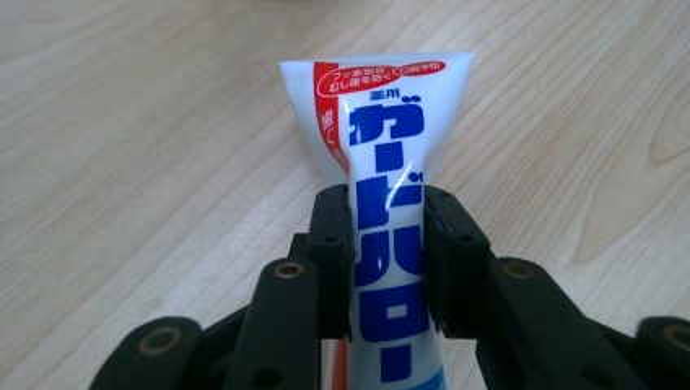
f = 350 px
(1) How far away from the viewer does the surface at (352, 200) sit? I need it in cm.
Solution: The surface at (352, 200) sits about 9.2 cm away.
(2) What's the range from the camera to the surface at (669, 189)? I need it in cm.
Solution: About 15.0 cm from the camera.
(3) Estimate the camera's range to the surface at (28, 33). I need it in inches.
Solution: About 5.8 in from the camera.
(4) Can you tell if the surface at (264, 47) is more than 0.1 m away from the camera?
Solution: yep
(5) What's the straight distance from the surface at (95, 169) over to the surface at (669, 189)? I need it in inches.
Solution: Looks like 9.4 in.
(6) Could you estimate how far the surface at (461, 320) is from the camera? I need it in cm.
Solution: That's 8.0 cm.
